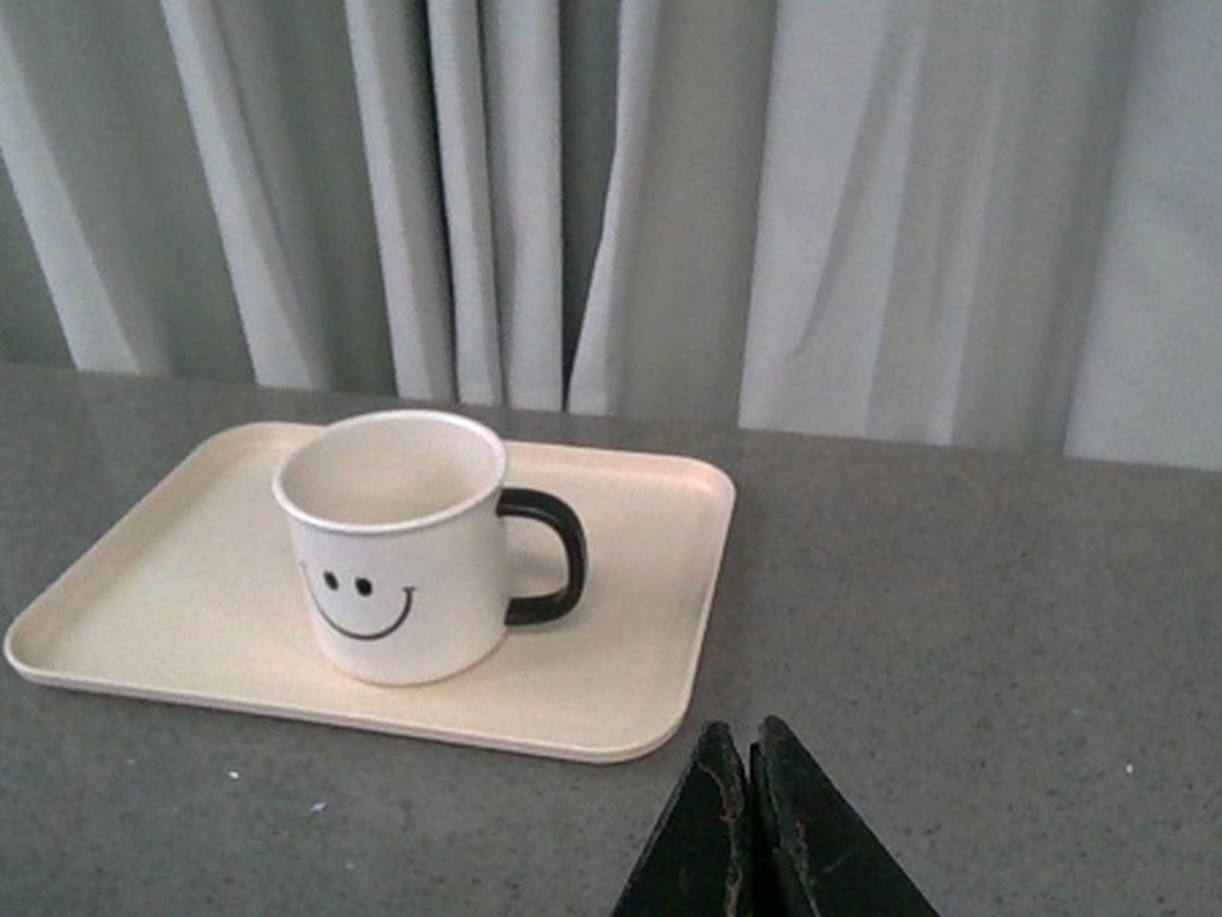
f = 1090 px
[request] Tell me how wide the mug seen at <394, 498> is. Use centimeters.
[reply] 10.8
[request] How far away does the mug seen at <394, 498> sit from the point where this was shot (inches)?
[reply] 19.1
